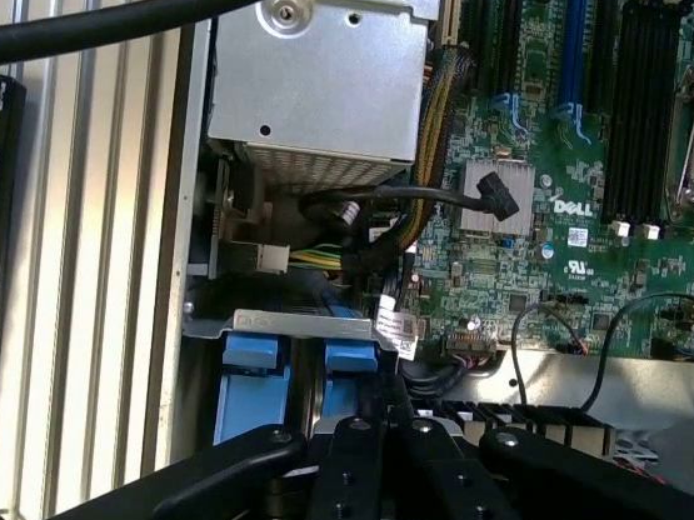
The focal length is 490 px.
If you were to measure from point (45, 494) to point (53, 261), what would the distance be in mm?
147

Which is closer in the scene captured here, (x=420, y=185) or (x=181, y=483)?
(x=181, y=483)

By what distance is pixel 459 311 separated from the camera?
1.024ft

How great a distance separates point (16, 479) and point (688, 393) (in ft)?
1.481

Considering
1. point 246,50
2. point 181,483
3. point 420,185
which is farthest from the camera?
point 420,185

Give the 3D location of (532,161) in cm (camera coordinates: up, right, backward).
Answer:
(6.2, 11.7, -31.1)

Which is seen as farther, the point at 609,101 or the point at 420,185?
the point at 609,101

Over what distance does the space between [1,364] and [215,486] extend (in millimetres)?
281

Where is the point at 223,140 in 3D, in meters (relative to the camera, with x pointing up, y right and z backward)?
(0.036, -0.037, -0.147)

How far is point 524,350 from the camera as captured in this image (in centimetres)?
32.0

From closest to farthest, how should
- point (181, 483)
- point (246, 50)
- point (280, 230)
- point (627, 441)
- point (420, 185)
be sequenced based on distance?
point (181, 483) → point (246, 50) → point (420, 185) → point (280, 230) → point (627, 441)

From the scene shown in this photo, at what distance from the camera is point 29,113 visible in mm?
294

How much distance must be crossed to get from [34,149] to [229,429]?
0.786ft

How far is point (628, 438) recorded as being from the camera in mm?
341

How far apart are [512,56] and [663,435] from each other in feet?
0.801

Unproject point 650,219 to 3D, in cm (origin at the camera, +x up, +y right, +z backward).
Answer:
(2.6, 19.7, -31.8)

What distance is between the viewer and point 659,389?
0.344 m

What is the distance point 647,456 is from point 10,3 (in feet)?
1.584

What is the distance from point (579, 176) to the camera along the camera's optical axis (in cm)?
31.6

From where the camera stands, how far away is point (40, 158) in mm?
296

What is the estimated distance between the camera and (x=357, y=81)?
0.147 metres

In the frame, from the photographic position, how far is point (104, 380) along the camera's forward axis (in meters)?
0.308

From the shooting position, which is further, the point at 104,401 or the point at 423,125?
the point at 104,401
